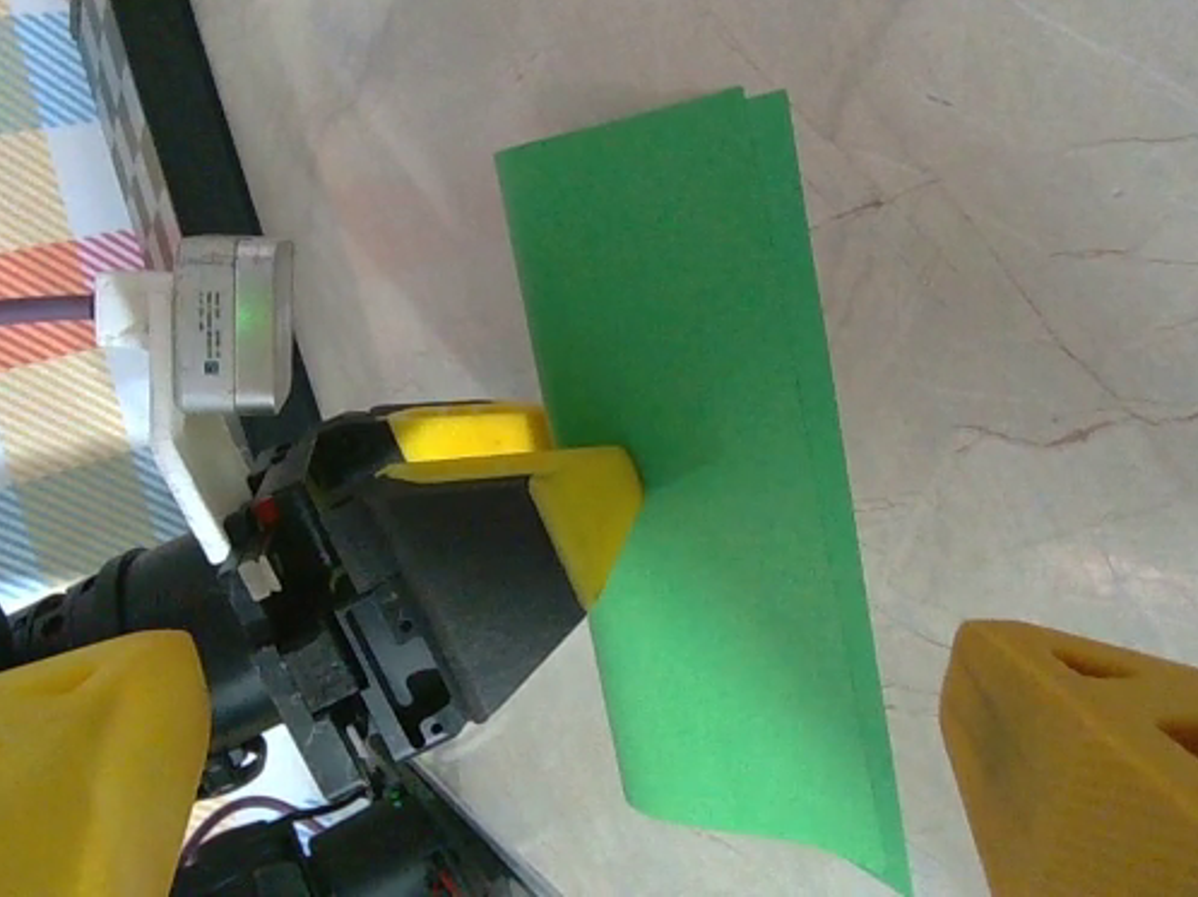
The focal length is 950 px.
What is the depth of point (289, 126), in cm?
45.6
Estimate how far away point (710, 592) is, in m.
0.241
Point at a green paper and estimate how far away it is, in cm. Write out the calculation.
Pixel: (655, 224)
Opposite edges: (639, 116), (762, 832)
Size in the image = sqrt((762 - 639)**2 + (832 - 116)**2) = 726 px
Physical size ~ 19.1 cm
Depth = focal length * physical size / size in the image = 950 * 19.1 / 726 = 25.0 cm
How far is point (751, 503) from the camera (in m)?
0.225
